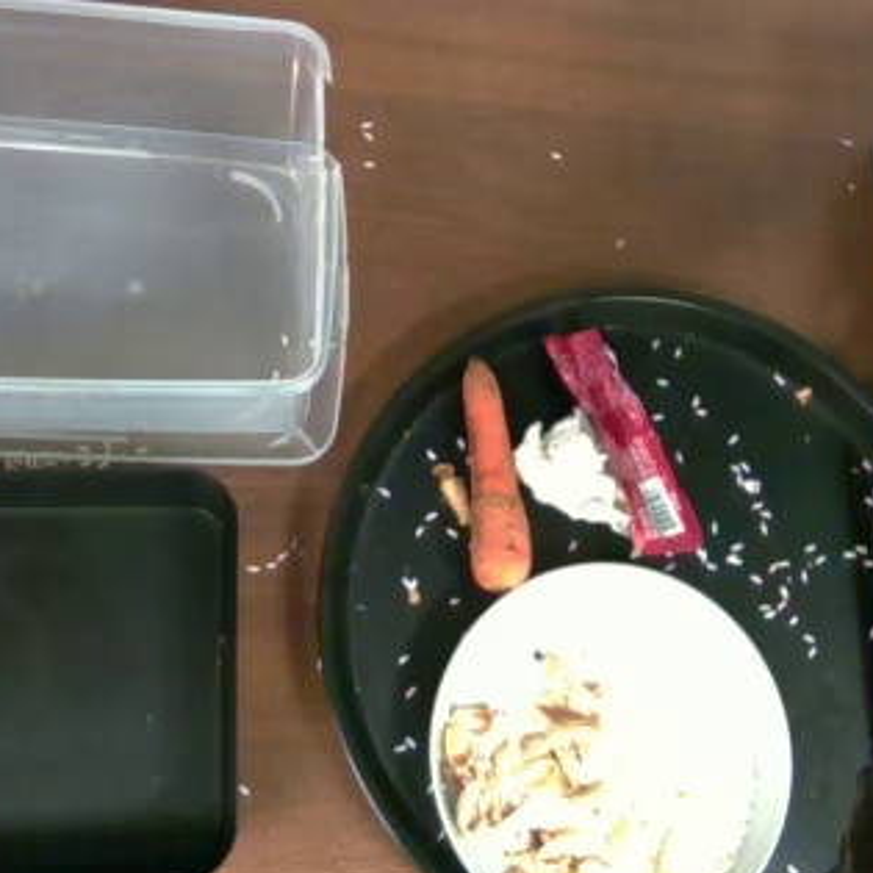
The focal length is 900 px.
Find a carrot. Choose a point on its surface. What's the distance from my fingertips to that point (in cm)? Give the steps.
Where the fingertips would meet: pixel (405, 818), depth: about 9.5 cm
Carrot: pixel (503, 525), depth: about 45.4 cm
Ahead = object depth - fingertip depth = 45.4 - 9.5 = 35.9 cm
Right of the fingertips: about 4.5 cm
Down from the fingertips: about -2.1 cm
Total distance = sqrt(ahead^2 + right^2 + down^2) = sqrt(35.9^2 + 4.5^2 + (-2.1)^2) = 36.2 cm
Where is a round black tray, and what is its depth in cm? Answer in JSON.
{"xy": [710, 361], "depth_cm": 52.5}
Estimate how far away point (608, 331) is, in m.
0.517
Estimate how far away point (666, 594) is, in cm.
46.8
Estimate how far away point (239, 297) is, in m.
0.492
